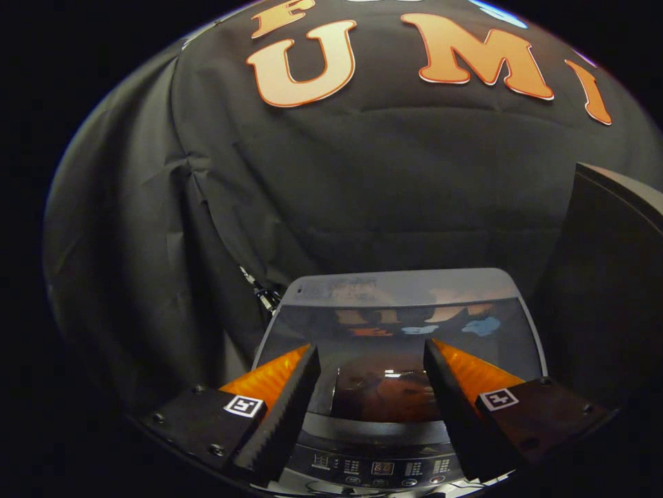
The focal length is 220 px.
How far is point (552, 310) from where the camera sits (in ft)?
1.617

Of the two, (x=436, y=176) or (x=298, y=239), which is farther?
(x=298, y=239)

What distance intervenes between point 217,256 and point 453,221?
0.732 meters

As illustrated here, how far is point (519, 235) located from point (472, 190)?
22.8 centimetres

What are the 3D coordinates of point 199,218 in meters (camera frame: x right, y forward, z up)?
(-0.420, 0.599, 0.109)

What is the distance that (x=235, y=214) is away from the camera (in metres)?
0.665

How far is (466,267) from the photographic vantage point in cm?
59.8

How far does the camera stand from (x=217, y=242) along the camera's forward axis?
2.177 feet

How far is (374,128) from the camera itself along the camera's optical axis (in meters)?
0.442

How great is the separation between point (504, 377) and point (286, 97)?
2.238ft

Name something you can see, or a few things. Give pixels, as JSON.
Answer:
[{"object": "control panel", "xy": [380, 468]}, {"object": "washing machine", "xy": [398, 288]}, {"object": "reddish-orange garment", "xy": [384, 398]}, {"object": "tall dark box", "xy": [618, 291]}]

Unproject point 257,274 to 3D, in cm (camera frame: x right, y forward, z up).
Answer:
(-27.0, 76.7, -10.4)

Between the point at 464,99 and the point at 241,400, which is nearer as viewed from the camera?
the point at 241,400

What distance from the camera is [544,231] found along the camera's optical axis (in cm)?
42.6

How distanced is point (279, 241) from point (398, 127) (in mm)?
544

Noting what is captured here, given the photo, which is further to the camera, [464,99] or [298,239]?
[298,239]

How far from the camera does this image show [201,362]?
1.755 ft

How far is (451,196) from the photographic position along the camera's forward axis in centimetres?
48.5
